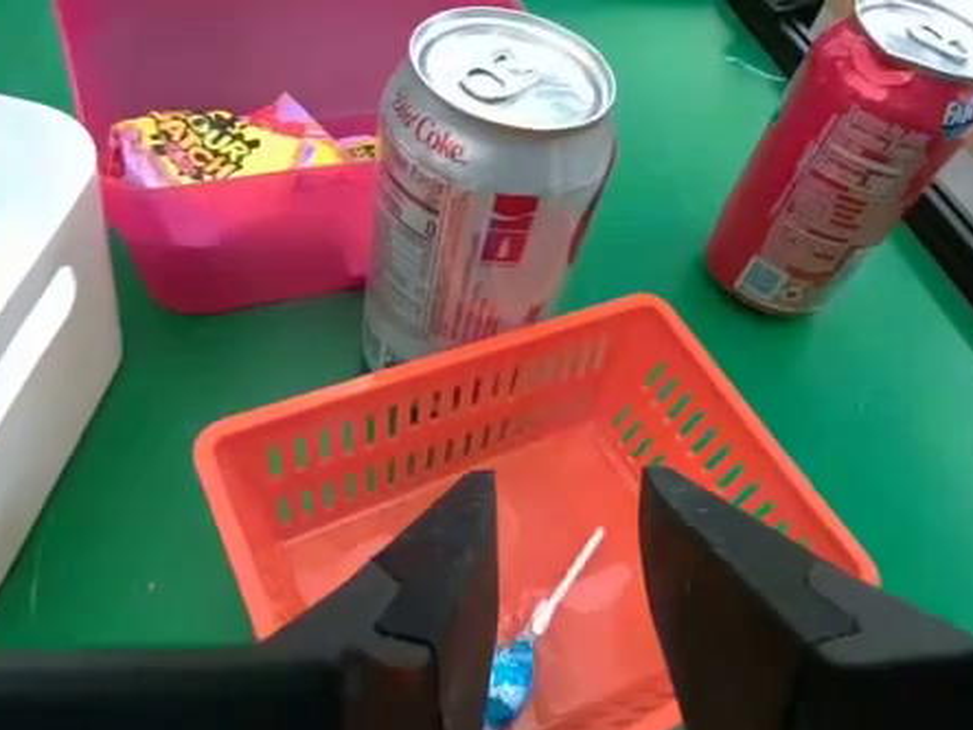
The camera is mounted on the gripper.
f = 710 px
The alignment correction needed for the silver can at (487, 176) in the gripper's own frame is 0.011 metres left and 0.044 metres up.
To center on the pink tray at (215, 244), the arm must translate left.
I need to move sideways to line up with the orange tray at (325, 470), and the move is 0.058 metres left.
The side-to-side move that centers the gripper on the white stick at (566, 579) is 0.014 metres right.
The forward offset of the white stick at (566, 579) from the gripper's fingertips along the gripper's axis is 0.099 metres.
In the gripper's frame, the white stick at (566, 579) sits relative to its pointing line, up or down, at 0.082 metres down.
Seen from the wrist camera, the pink tray at (215, 244) sits off the gripper axis vertically, at 0.019 metres up.
